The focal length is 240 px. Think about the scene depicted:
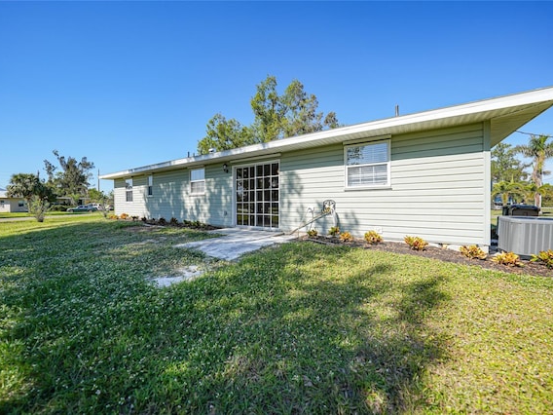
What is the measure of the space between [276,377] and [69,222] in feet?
46.6

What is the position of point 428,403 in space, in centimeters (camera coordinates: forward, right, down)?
(143, 89, 115)

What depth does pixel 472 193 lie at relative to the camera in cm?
473

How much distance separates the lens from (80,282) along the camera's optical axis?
2.90m

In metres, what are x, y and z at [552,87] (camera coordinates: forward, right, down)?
(3.74, 4.12, -1.81)

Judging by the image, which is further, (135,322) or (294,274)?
(294,274)

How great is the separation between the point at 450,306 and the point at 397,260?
1.54 metres

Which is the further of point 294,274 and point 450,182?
point 450,182

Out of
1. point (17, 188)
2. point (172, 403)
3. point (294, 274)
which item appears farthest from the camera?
point (17, 188)

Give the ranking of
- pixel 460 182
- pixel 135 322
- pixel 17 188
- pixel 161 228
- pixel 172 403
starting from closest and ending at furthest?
pixel 172 403
pixel 135 322
pixel 460 182
pixel 161 228
pixel 17 188

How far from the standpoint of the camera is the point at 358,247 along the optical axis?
494 centimetres

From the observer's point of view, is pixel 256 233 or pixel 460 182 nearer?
pixel 460 182

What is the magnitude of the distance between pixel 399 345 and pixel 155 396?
177 centimetres

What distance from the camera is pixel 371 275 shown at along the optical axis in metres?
3.43

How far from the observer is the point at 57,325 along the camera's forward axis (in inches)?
77.0

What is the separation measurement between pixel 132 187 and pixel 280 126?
10814 mm

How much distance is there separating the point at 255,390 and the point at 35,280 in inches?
136

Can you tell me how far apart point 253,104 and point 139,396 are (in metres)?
18.4

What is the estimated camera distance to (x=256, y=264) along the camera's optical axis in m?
3.77

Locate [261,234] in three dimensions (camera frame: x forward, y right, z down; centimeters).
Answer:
(676, -45, 76)

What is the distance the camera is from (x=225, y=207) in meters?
8.27

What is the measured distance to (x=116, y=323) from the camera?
2.03m

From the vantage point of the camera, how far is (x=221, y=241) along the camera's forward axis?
5.71 m
